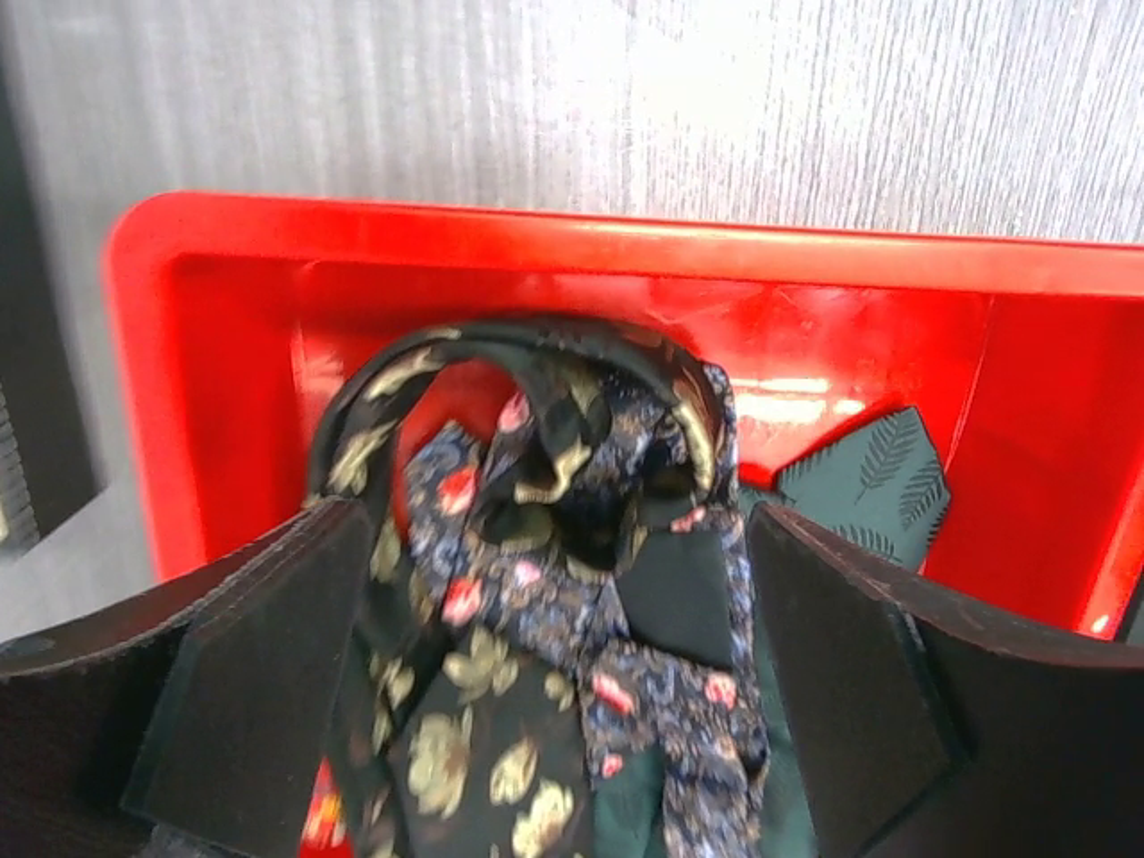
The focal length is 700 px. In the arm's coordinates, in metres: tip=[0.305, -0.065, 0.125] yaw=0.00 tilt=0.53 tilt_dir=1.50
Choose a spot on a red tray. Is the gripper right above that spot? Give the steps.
Red tray: pixel (252, 302)
Spot straight below the gripper: (552, 442)
Error right in the image ≈ -0.091 m
Error up in the image ≈ 0.032 m
Image right, in the arm's axes = (cos(yaw), sin(yaw)) = (cos(0.00), sin(0.00)) = (1.000, 0.000)
Image up, in the arm's axes = (-sin(yaw), cos(yaw)) = (0.000, 1.000)
Move = error right × image right + error up × image up = -0.091 × (1.000, 0.000) + 0.032 × (0.000, 1.000) = (-0.091, 0.032) m
Goal = tip + move = (0.305, -0.065) + (-0.091, 0.032) = (0.214, -0.033) m
Distance to move = √((-0.091)² + 0.032²) = 0.096 m
Lined up (within 0.02 m)? 0.096 ≥ 0.02, so no
